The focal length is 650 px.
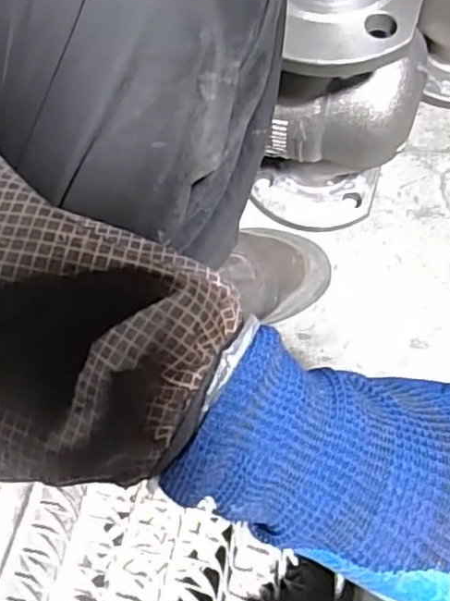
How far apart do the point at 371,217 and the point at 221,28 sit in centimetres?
44.2

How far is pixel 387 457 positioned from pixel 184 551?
8.25 inches

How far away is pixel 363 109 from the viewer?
452 mm

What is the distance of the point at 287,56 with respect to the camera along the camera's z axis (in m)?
0.362

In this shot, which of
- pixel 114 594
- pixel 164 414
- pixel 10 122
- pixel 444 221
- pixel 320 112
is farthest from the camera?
pixel 444 221

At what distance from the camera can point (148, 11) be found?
194mm

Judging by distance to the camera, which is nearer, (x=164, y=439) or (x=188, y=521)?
(x=164, y=439)

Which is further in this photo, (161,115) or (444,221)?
(444,221)

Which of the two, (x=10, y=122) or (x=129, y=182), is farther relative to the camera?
(x=129, y=182)

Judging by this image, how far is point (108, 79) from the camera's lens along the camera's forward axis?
20.3 centimetres

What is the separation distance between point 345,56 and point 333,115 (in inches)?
3.93

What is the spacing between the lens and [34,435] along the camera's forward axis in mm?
189

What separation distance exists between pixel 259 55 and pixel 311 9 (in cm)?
17.0

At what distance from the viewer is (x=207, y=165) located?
23.5 cm

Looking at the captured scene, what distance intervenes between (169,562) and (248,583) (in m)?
0.044

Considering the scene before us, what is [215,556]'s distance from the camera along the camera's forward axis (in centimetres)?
37.4

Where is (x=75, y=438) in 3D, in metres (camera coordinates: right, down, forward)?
(-0.040, 0.036, 0.184)

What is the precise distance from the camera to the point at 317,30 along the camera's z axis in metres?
0.367

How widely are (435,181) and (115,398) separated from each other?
52.2 centimetres

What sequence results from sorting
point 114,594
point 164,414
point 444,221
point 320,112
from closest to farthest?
1. point 164,414
2. point 114,594
3. point 320,112
4. point 444,221

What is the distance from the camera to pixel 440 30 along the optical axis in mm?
558

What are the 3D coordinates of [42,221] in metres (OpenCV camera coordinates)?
(-0.048, -0.022, 0.175)

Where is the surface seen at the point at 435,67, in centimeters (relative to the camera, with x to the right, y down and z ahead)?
(21.3, -23.5, 61.9)
